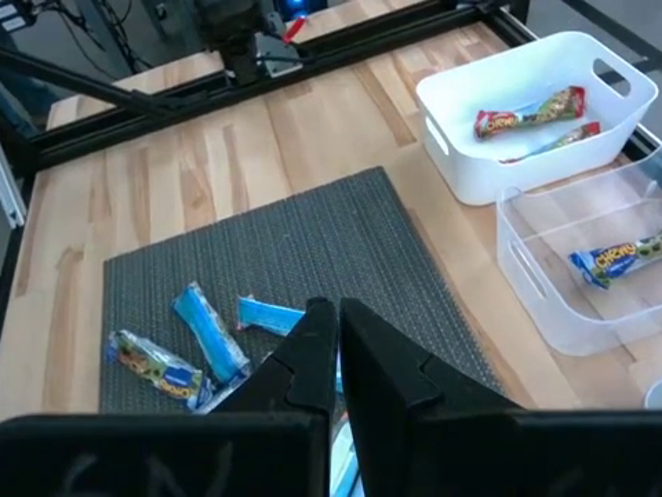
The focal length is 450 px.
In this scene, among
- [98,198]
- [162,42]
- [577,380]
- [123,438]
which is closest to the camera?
[123,438]

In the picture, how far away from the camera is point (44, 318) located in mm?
494

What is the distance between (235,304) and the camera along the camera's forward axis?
46.3 cm

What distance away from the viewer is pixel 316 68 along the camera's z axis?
26.38 inches

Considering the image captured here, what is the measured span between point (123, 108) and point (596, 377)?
646 millimetres

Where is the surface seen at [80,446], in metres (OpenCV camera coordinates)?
(-0.019, 0.015, 0.032)

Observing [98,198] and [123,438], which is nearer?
[123,438]

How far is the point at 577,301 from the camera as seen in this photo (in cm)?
40.7

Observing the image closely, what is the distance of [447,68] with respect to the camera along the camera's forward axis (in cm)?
63.3

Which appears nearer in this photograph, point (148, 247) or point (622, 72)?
point (622, 72)

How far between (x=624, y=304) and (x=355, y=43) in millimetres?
508

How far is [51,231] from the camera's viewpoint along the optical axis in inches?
22.78

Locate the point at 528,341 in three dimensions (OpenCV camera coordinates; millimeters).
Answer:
(168, 79, 394)

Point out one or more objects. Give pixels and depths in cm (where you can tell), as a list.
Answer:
- white bin (541, 118): 51.0 cm
- clear bin (636, 262)

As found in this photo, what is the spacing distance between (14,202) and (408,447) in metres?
0.708

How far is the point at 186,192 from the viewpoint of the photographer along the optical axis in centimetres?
57.6

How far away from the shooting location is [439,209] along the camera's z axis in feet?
1.613

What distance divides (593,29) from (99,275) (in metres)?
2.276
